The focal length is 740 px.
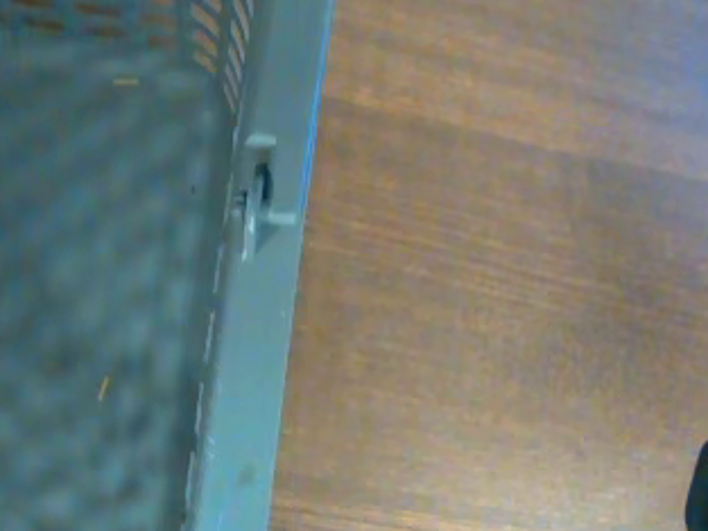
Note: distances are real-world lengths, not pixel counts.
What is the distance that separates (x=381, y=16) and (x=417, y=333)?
212 mm

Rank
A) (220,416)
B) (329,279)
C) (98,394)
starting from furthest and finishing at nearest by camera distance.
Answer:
1. (329,279)
2. (98,394)
3. (220,416)

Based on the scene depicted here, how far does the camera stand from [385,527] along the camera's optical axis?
448mm

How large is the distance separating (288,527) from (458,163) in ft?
0.818

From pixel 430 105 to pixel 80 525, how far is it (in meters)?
0.333

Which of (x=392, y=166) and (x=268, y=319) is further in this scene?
(x=392, y=166)

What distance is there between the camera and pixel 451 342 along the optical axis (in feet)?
1.528

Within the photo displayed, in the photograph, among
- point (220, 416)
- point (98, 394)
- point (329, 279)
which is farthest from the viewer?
point (329, 279)

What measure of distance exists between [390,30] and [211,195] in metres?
0.166

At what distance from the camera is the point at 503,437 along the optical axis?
0.462 m

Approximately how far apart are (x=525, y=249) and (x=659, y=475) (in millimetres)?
163

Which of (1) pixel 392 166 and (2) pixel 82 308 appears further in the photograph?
(1) pixel 392 166

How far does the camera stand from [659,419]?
473mm

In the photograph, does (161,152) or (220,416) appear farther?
(161,152)

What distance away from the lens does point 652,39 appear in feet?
1.659

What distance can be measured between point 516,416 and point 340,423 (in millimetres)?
110

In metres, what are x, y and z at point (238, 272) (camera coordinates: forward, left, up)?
(0.178, 0.028, -0.001)

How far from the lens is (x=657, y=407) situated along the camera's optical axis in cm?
47.4

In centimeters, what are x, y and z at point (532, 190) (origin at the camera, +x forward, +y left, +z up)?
(48.4, -11.7, 4.9)

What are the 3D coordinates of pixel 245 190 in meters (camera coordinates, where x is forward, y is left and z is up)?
(0.176, 0.026, 0.018)

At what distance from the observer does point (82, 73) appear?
1.437 feet

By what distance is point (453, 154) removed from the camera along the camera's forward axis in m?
0.481

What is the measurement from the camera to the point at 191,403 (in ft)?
1.419
